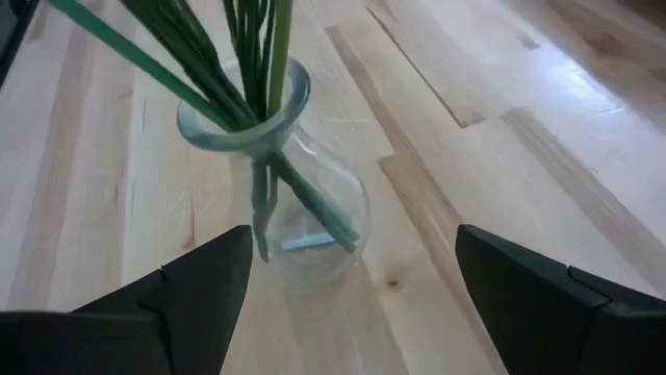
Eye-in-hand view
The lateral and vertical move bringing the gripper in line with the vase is 0.023 meters left and 0.046 meters down.
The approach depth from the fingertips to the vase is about 0.063 meters.
